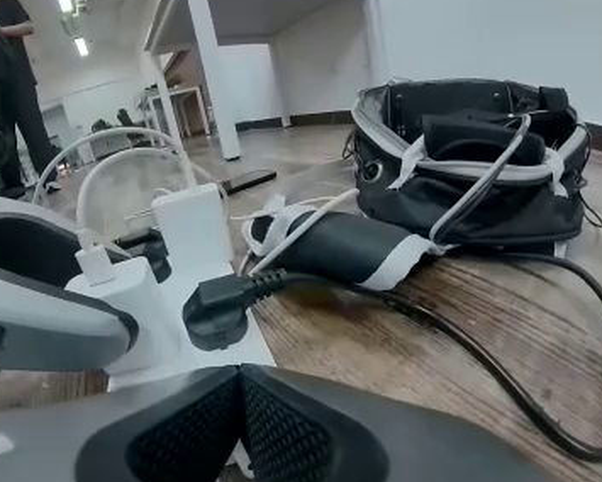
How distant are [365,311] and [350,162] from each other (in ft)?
1.465

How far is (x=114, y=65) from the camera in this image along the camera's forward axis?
4.024 metres

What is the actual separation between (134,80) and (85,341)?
22.079 feet

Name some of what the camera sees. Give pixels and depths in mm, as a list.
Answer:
- black bag (475, 151): 205 mm
- black plug (217, 309): 129 mm

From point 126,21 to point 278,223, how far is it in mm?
6764

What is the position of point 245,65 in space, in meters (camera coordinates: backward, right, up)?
(-2.125, -0.469, 1.690)

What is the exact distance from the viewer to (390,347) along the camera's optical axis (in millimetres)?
156

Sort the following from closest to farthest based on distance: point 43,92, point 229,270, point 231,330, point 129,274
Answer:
point 129,274, point 231,330, point 229,270, point 43,92

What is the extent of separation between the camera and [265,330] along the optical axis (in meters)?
0.177

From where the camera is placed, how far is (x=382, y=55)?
1.177 metres

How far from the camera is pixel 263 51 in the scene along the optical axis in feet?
6.106

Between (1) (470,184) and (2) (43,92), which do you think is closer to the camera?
(1) (470,184)

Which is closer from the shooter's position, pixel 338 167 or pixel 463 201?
pixel 463 201

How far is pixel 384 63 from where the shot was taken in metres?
1.201

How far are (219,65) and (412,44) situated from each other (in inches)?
37.36

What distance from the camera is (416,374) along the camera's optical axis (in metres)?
0.137

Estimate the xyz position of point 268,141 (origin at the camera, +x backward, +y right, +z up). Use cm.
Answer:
(-124.2, -15.1, 50.5)

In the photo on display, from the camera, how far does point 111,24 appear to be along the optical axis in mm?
3398
